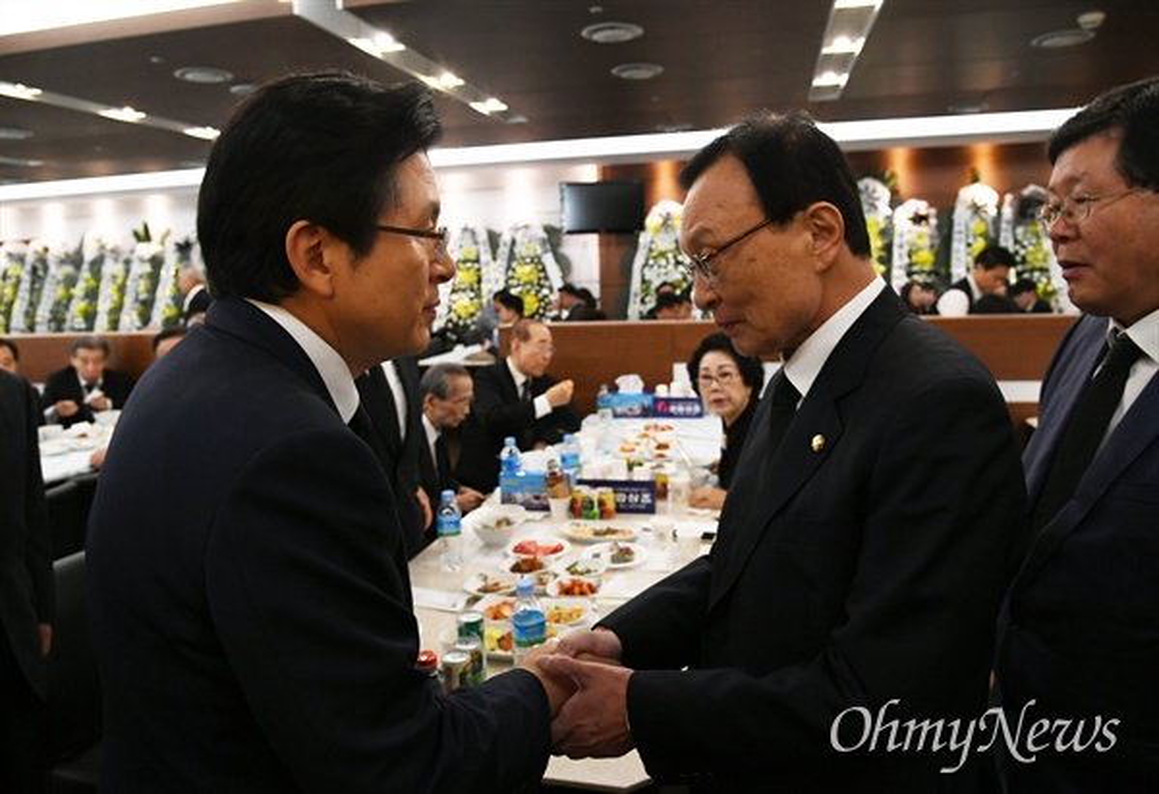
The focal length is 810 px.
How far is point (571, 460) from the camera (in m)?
3.564
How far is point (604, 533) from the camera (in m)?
2.934
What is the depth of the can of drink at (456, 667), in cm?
168.3
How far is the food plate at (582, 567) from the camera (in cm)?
255.9
